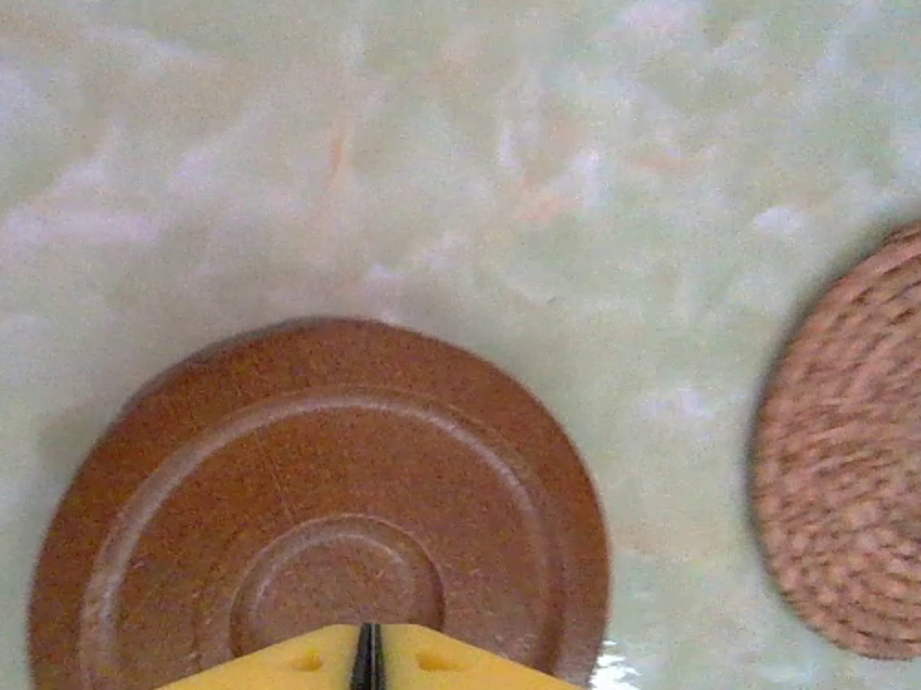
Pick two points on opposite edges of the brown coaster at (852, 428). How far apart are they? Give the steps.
Physical span: about 9.0 cm
Opposite edges: (850, 272), (850, 648)
Span in pixels = 648 - 272 = 376 px
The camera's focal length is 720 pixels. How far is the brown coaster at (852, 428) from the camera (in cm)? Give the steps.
Distance = focal length * physical span / span in pixels = 720 * 9.0 / 376 = 17.2 cm
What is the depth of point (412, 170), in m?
0.13
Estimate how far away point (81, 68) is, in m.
0.12
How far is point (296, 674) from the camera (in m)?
0.07
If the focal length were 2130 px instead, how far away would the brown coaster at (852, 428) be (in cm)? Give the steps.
Distance = focal length * physical span / span in pixels = 2130 * 9.0 / 376 = 51.0 cm
